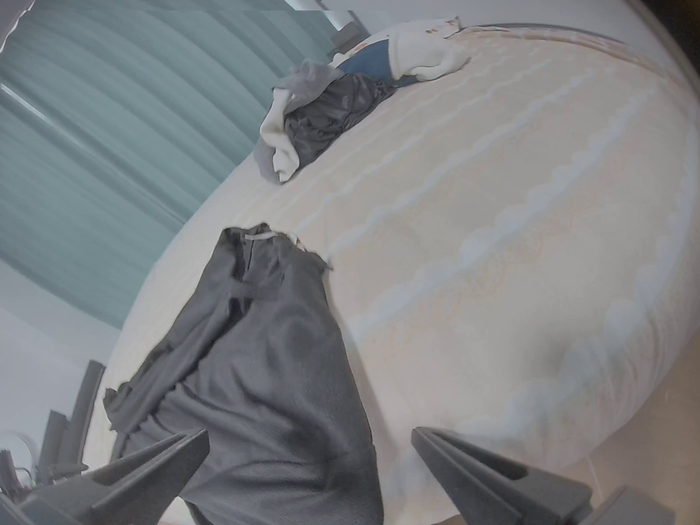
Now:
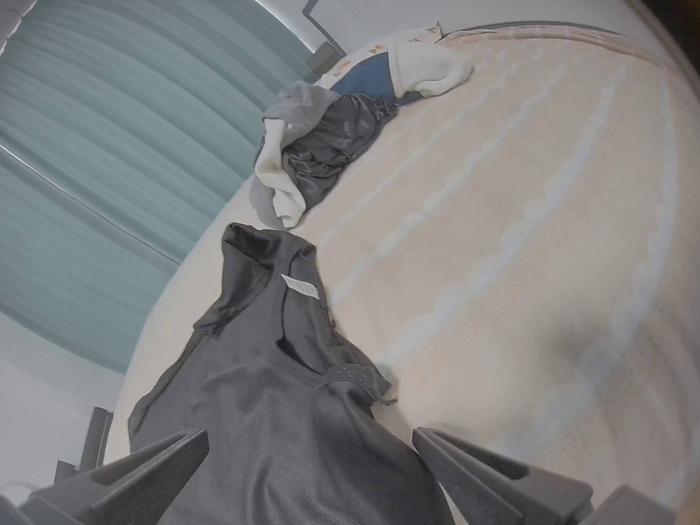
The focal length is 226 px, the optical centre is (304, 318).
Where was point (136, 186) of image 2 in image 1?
[149, 143]
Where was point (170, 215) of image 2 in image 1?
[180, 174]
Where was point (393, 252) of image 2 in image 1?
[352, 191]
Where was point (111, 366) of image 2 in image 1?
[109, 321]
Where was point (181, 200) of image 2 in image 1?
[192, 161]
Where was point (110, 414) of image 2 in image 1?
[103, 368]
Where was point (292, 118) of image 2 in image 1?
[296, 90]
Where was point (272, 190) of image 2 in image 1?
[273, 149]
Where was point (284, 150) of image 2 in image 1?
[287, 116]
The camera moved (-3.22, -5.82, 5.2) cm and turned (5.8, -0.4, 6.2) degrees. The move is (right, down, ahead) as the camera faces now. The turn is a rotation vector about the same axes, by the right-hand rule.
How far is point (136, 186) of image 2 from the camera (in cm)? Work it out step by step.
Match in image 1: (149, 143)
Lens distortion: too large to triangulate
Estimated depth ≈ 114.4 cm
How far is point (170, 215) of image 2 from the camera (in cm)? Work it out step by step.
Match in image 1: (180, 174)
Lens distortion: too large to triangulate
Estimated depth ≈ 134.8 cm
